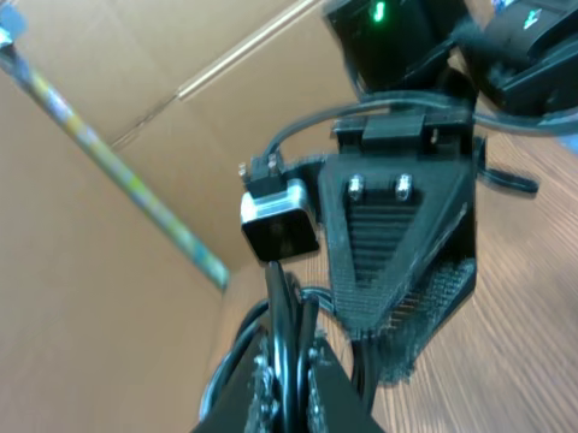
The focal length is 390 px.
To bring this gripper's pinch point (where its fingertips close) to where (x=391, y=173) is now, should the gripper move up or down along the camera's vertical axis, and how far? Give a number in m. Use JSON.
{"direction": "up", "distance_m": 0.052}

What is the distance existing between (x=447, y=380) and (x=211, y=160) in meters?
0.64

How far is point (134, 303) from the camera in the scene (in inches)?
29.24

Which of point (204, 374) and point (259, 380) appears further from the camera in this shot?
point (204, 374)

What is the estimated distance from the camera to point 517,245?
591mm

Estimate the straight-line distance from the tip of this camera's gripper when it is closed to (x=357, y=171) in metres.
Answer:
0.10

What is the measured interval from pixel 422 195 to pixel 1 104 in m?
0.81

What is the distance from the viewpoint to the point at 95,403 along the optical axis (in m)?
0.59

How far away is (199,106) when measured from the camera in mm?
820

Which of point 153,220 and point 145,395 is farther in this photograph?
point 153,220

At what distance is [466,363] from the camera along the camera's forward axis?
1.656ft

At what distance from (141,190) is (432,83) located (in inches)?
32.27

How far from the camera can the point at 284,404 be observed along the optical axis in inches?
2.98

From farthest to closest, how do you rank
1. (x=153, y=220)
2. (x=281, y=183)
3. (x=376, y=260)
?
(x=153, y=220)
(x=281, y=183)
(x=376, y=260)

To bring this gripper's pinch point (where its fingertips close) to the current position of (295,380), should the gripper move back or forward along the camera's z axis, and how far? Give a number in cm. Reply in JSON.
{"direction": "back", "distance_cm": 1.7}

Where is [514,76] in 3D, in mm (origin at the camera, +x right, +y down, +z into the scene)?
(120, -75, 203)

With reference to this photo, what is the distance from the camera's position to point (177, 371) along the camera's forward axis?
29.78 inches

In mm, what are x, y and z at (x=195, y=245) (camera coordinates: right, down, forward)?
(-237, 75, 1004)

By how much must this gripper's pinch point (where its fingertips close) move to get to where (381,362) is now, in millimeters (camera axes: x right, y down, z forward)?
(35, 25, 61)

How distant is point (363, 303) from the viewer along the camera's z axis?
13.4 centimetres

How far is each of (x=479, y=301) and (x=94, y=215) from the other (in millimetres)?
697

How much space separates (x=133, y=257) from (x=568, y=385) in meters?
0.74

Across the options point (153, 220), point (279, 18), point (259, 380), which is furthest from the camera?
point (153, 220)

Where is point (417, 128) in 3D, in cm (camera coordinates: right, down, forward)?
(5.5, -3.8, 16.5)

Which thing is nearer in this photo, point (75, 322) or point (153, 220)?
point (75, 322)

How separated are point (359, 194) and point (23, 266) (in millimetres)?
614

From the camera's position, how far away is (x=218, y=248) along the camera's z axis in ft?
3.37
